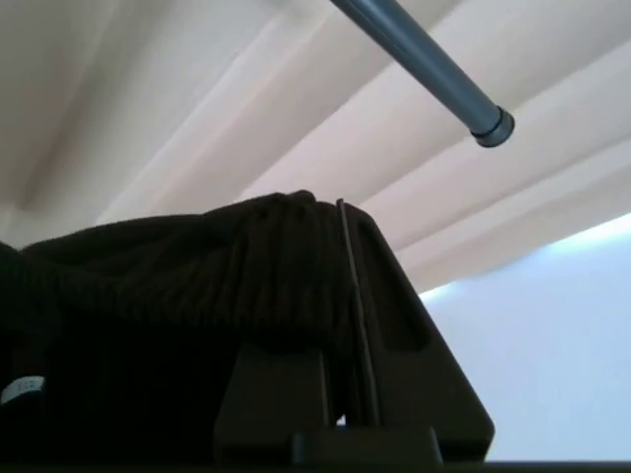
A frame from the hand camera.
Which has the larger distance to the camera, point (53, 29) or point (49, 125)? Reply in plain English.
In this photo, of point (53, 29) and point (49, 125), the more distant one is point (49, 125).
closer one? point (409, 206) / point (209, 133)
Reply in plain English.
Out of point (409, 206) and point (209, 133), closest to the camera is point (209, 133).
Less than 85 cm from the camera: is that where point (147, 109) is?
yes
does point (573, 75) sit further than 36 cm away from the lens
yes
